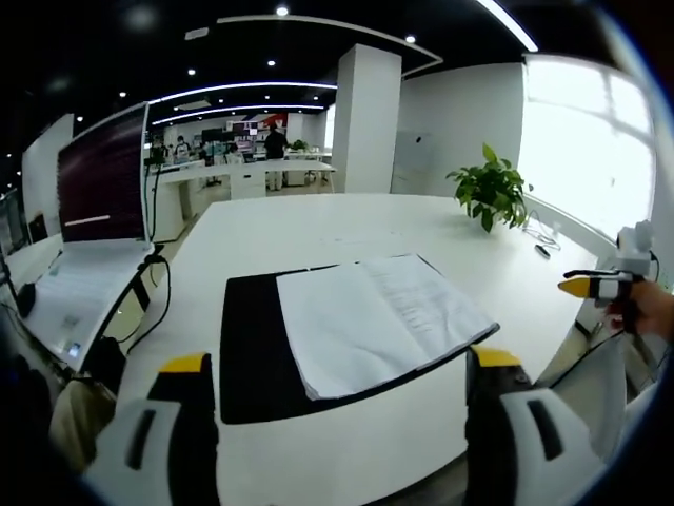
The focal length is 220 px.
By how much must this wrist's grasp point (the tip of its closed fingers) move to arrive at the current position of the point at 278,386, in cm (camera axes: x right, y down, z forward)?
(-8.3, 11.5, 12.8)

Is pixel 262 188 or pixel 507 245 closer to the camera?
pixel 507 245

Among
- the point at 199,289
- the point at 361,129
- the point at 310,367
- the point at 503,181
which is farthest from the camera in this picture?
the point at 361,129

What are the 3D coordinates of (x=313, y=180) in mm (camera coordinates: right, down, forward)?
(-612, -1692, 4987)

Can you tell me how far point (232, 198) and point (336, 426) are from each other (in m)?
2.411

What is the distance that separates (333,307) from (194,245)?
485 mm

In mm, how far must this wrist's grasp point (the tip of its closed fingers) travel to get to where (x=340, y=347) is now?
209

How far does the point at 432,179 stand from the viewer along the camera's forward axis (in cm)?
300.1

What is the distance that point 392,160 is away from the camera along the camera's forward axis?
2.941 metres

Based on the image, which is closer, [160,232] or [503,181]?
[503,181]

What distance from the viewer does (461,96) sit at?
2175 mm

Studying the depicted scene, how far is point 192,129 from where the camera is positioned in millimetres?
4881

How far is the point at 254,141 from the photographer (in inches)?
167.95

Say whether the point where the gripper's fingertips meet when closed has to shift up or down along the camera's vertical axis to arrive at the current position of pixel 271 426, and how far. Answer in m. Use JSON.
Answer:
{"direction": "down", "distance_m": 0.145}

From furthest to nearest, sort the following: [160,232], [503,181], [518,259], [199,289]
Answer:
[160,232], [503,181], [518,259], [199,289]

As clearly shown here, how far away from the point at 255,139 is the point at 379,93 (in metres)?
3.106

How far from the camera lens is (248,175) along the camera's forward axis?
83.54 inches

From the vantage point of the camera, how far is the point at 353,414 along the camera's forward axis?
217 millimetres

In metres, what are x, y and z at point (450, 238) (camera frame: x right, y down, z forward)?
(0.400, -0.052, 0.730)

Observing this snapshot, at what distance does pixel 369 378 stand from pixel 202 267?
0.455 metres

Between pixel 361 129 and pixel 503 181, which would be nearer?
pixel 503 181

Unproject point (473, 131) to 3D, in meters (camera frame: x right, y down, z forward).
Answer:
(1.737, -1.578, 2.170)

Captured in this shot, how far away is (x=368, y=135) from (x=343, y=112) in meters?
0.483

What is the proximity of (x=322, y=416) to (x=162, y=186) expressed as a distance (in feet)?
8.532

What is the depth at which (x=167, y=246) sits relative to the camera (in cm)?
205.0

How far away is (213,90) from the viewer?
329.7 cm

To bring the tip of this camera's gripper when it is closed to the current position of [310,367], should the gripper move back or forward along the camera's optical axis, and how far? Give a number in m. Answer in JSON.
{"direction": "forward", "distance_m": 0.159}
